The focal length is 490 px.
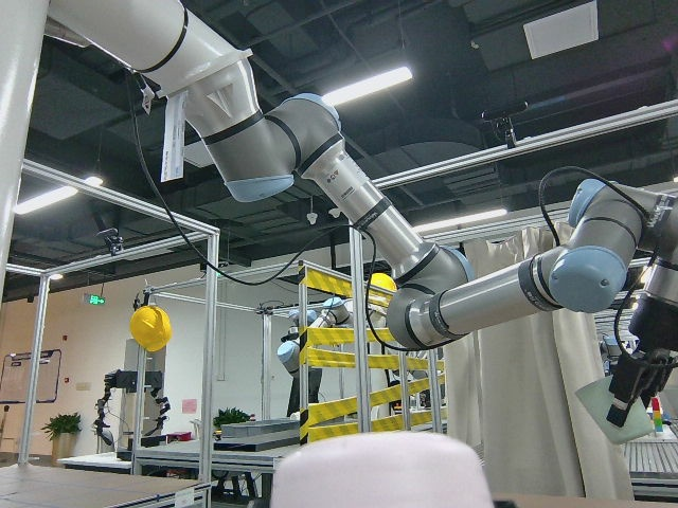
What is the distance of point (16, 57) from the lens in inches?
19.99

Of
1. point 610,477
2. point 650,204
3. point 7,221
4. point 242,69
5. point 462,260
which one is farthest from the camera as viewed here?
point 610,477

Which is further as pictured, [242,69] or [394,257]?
[394,257]

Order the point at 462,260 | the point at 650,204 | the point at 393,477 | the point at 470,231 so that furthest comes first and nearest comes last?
1. the point at 470,231
2. the point at 462,260
3. the point at 650,204
4. the point at 393,477

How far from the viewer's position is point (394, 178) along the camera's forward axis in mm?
1543

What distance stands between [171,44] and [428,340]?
59.1 cm

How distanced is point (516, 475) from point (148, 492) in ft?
4.07

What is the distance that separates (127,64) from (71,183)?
2.746 ft

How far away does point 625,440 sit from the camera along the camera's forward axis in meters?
0.66

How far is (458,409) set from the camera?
224.0 cm

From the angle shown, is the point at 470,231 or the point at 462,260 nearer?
the point at 462,260

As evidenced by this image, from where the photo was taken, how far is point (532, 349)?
1800 millimetres

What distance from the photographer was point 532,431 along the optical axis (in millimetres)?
1748

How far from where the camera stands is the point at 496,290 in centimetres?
67.2

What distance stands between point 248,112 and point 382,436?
781mm

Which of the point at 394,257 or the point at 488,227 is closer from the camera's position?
the point at 394,257

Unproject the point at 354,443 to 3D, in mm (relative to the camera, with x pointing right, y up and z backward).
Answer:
(3, -39, -101)

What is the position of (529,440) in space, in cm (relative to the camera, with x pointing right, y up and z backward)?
(67.4, -67.3, -174.7)

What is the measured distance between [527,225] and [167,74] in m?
1.52

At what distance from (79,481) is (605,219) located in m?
1.88

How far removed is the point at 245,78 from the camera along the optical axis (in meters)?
0.80

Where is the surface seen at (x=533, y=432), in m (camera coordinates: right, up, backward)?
(0.688, -0.642, -1.745)

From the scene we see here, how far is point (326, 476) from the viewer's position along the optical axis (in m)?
0.10
